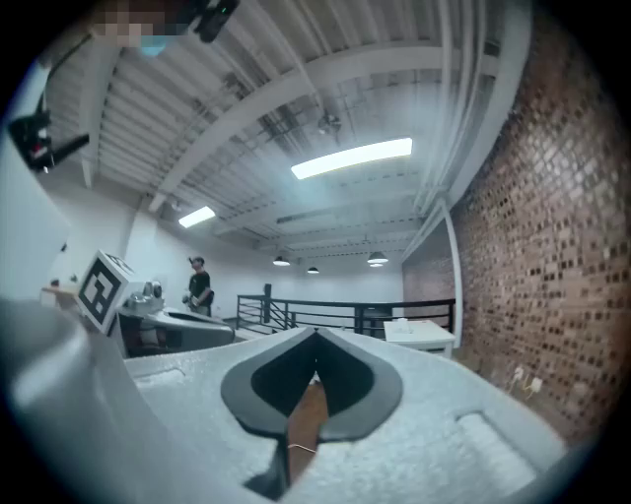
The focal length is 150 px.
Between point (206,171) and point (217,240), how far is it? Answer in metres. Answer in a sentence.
From point (217,240) to point (206,171) it is 2.7m.
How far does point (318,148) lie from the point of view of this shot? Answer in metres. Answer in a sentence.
From the viewpoint of this photo, point (318,148) is 1.8m away.
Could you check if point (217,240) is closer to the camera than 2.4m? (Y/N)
N
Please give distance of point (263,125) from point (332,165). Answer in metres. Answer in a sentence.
Point (332,165) lies at a distance from point (263,125) of about 1.0m.
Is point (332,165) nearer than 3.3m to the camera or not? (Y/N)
Y
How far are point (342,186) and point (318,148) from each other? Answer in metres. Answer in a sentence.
In the real scene, point (342,186) and point (318,148) are separated by 0.9m, point to point.
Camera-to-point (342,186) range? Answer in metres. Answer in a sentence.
Point (342,186) appears at a camera distance of 2.6m.
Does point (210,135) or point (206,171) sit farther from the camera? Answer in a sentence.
Of the two, point (210,135) and point (206,171), the farther is point (206,171).
